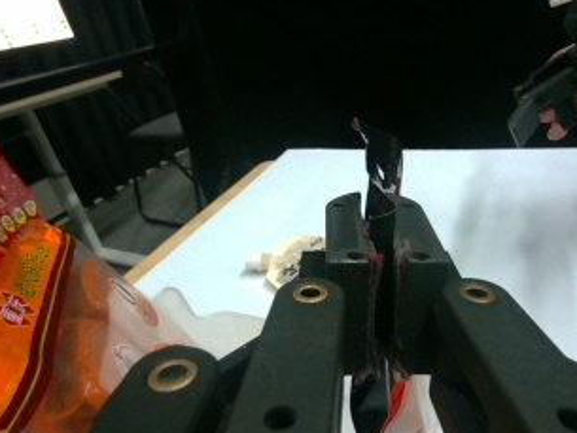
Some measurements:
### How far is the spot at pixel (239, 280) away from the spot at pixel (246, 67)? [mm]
1208 millimeters

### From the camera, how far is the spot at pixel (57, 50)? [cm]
209.7 centimeters

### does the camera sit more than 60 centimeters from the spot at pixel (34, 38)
yes

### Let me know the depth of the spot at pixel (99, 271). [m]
0.229 meters

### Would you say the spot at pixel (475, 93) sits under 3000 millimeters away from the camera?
yes

